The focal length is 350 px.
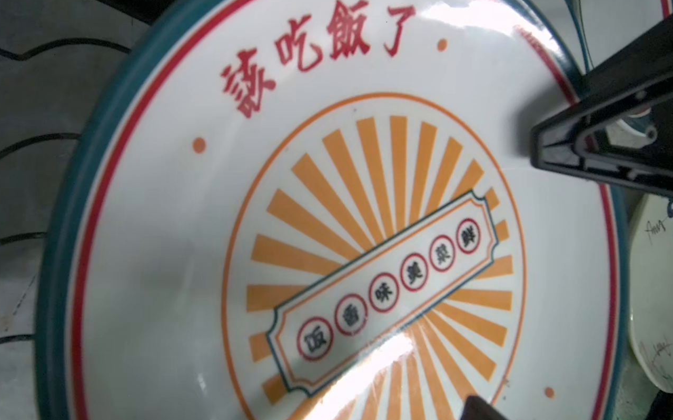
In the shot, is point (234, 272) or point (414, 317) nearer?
point (234, 272)

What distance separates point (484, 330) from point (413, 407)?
0.041 metres

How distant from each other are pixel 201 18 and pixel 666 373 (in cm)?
49.8

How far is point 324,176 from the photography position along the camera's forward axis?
0.109m

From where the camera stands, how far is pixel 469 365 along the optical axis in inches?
5.57

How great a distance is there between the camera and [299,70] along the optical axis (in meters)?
0.098

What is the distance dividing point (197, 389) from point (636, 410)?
1.516 ft

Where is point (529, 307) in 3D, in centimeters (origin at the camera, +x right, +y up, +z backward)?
(7.7, -3.7, -15.8)

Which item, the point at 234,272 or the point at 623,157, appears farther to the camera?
the point at 623,157

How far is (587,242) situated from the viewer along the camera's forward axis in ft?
0.553

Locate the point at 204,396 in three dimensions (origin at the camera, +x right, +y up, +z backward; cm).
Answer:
(-3.4, -4.4, -8.6)

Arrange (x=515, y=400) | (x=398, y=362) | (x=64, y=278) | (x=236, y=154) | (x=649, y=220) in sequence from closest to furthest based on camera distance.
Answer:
(x=64, y=278) → (x=236, y=154) → (x=398, y=362) → (x=515, y=400) → (x=649, y=220)

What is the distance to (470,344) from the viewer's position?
142 millimetres

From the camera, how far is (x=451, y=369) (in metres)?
0.136

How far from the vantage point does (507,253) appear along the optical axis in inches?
5.91

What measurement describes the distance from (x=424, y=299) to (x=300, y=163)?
0.210ft

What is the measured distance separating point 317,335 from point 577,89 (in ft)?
0.453

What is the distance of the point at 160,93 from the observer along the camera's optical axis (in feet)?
0.239

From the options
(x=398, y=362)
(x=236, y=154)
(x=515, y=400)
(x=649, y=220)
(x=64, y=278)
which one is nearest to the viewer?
(x=64, y=278)

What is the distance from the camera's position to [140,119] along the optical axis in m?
0.070

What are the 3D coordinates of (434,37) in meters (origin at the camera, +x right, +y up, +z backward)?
(0.031, 0.053, -0.121)

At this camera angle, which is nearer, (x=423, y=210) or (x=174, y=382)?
(x=174, y=382)

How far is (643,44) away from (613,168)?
45 mm
